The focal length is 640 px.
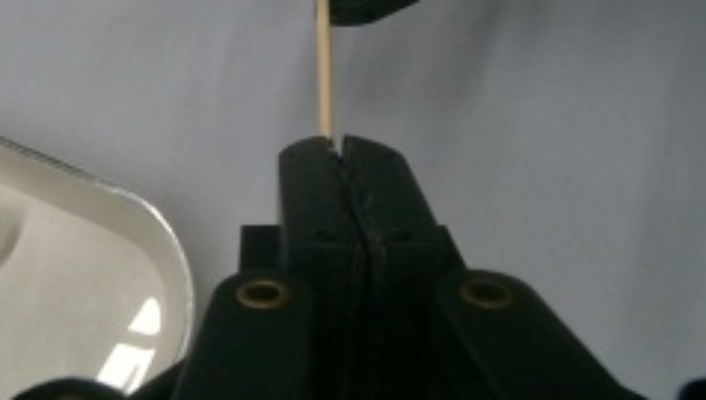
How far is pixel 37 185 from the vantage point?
0.501ft

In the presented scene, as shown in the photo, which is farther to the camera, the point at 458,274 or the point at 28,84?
the point at 28,84

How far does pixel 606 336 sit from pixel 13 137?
161mm

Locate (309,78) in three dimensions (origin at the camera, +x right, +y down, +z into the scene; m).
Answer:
(-0.012, -0.034, 0.177)

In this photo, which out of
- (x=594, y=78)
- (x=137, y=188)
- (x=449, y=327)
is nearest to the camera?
(x=449, y=327)

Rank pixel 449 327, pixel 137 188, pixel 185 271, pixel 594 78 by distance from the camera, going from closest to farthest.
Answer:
pixel 449 327 < pixel 185 271 < pixel 137 188 < pixel 594 78

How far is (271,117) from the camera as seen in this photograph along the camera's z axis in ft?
0.568

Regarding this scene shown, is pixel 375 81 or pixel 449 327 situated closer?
pixel 449 327

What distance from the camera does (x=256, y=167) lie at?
0.169 m

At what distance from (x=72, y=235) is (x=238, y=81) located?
0.199 feet

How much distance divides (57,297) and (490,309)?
121 millimetres

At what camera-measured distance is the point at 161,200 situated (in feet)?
0.538

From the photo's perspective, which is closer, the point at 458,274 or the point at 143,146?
the point at 458,274

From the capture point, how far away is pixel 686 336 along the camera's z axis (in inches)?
6.63

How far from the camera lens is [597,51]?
0.188 meters

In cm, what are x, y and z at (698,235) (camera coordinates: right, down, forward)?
(8.6, 0.8, 17.6)

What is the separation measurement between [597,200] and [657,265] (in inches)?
0.81

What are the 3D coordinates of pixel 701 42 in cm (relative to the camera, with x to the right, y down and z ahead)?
(9.7, -4.5, 19.2)

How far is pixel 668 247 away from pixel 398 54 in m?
0.085

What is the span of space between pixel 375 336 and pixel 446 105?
0.370 ft

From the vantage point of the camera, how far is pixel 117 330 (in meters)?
0.152

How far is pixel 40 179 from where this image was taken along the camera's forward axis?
150 millimetres

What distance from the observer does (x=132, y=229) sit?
6.04 inches
